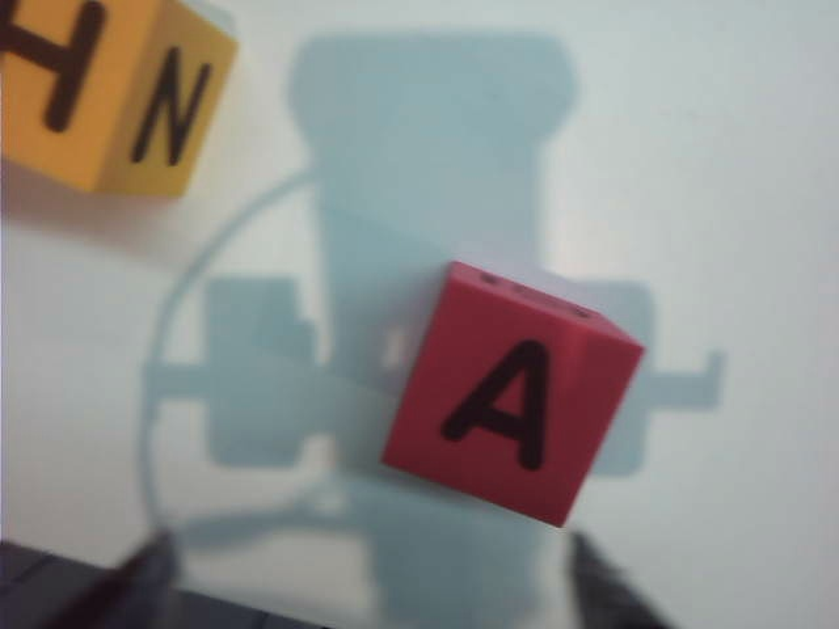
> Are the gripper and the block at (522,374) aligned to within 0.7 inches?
No.
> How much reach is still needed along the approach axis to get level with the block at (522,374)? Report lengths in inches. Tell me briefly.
The approach-axis offset between the TCP and the block at (522,374) is 2.2 inches.
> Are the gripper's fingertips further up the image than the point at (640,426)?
No.
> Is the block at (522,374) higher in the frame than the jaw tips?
Yes.
